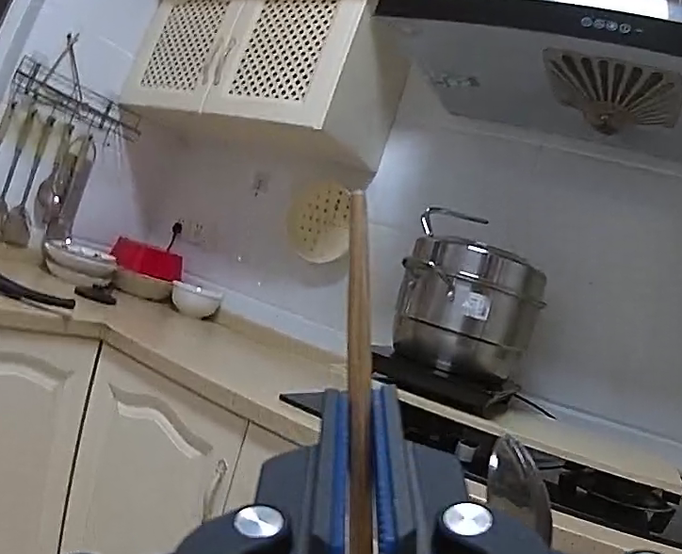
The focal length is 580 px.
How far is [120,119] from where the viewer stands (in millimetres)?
1661

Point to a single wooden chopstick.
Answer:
(361,291)

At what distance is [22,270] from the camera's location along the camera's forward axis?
126.5cm

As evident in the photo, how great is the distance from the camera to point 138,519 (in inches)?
40.41

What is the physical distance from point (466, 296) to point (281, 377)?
427 millimetres

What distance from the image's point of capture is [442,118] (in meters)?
1.494

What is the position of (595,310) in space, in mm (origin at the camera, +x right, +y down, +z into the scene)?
(588, 80, 1251)

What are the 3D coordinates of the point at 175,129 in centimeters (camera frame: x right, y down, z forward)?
(-52.0, -46.0, 173.1)

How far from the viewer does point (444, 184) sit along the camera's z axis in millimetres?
1469

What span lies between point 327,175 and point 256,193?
25.7 centimetres

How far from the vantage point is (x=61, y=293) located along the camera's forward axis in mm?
1225

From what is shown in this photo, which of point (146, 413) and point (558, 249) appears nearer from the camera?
point (146, 413)

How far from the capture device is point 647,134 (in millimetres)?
1154

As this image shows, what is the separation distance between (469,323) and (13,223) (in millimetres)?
1224

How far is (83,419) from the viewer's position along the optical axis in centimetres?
112.9

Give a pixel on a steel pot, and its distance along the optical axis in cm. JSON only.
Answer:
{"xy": [467, 310], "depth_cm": 102.6}

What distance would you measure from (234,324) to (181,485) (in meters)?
0.727

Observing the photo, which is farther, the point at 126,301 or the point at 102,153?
the point at 102,153

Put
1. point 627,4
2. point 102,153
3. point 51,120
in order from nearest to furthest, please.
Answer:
point 627,4, point 51,120, point 102,153
